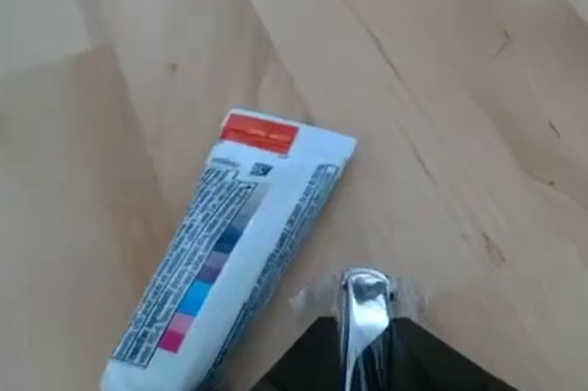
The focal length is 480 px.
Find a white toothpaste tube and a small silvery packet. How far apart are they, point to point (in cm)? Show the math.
White toothpaste tube: pixel (232, 255), depth ≈ 9.1 cm
Small silvery packet: pixel (365, 305), depth ≈ 9.7 cm
Difference across the image ≈ 2.8 cm
Depth difference = 9.7 − 9.1 = 0.6 cm
Distance = √(difference across the image² + depth difference²) = √(2.8² + 0.6²) = 2.9 cm
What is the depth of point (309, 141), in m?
0.101
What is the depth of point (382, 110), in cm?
11.8
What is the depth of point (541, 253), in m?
0.105
